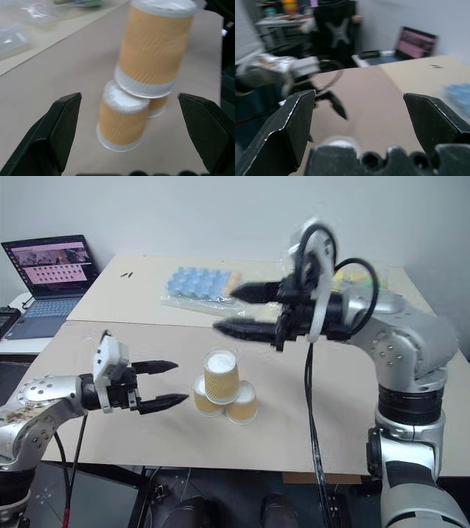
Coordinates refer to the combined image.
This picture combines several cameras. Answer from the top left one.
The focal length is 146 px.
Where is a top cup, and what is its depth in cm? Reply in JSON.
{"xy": [156, 47], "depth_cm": 12.6}
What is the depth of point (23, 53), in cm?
32.0
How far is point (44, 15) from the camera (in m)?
0.374
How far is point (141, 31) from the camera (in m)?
0.123
